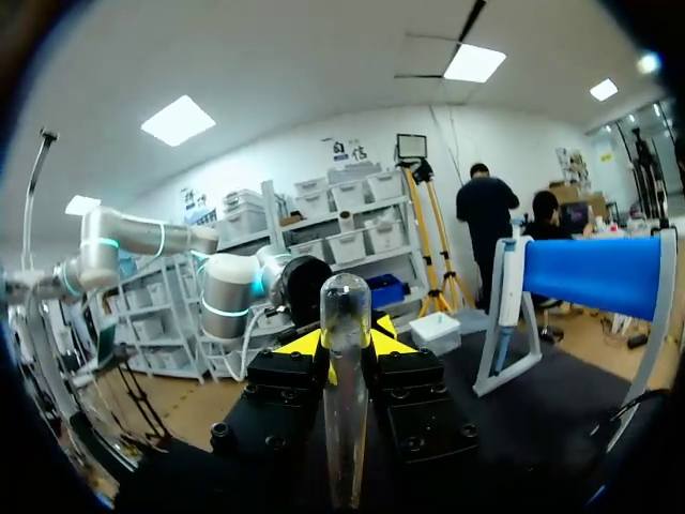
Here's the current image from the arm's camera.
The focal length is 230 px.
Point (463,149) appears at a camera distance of 2.36m.
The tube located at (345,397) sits 0.10m from the camera.
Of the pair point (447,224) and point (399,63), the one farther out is point (447,224).
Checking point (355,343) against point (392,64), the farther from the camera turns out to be point (392,64).
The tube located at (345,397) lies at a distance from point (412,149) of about 1.81m.
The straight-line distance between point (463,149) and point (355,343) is 2.99m.
